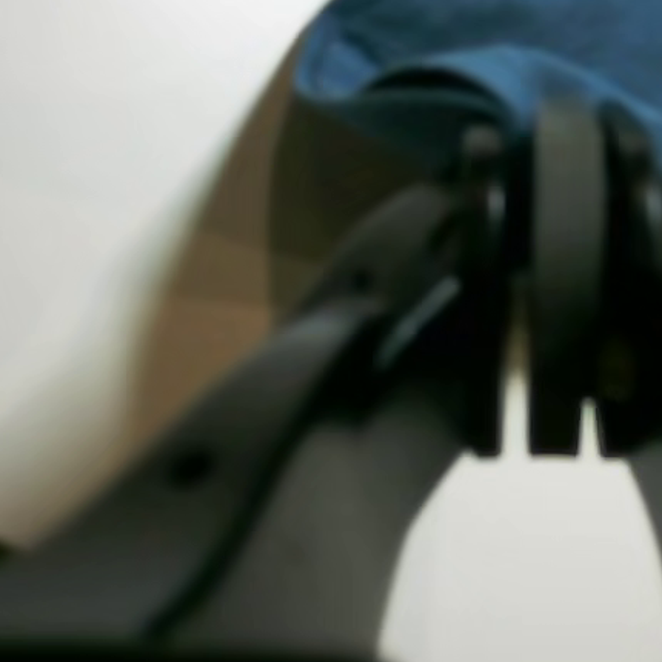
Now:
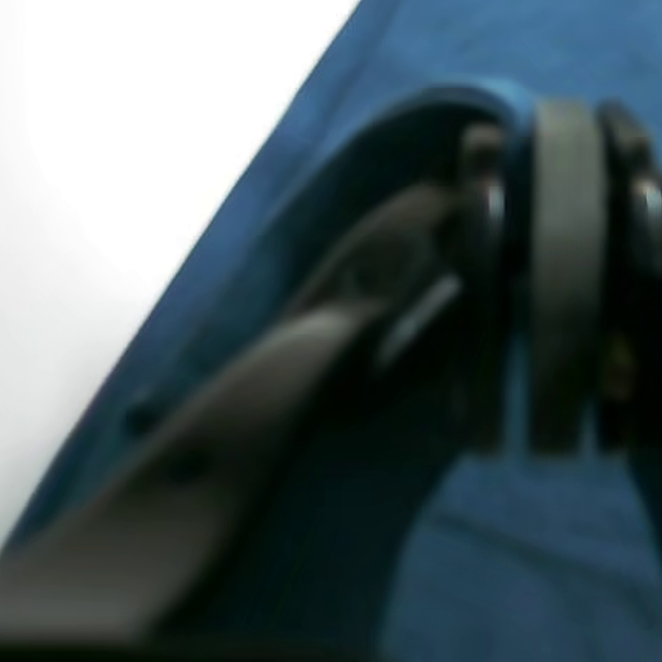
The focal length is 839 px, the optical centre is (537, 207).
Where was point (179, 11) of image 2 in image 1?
out of view
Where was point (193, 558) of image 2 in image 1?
on the gripper
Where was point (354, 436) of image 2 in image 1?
on the gripper
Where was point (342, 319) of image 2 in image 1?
on the gripper
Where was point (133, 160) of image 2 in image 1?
out of view
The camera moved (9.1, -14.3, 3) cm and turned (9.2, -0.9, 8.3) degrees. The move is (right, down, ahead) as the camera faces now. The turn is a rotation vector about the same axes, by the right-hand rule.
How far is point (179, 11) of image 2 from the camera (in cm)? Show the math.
In image 1: out of view, so can't triangulate
Depth by eye: about 20.3 cm
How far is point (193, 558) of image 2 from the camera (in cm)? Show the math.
In image 1: it moves with the camera, so can't triangulate
Depth by eye: about 5.5 cm
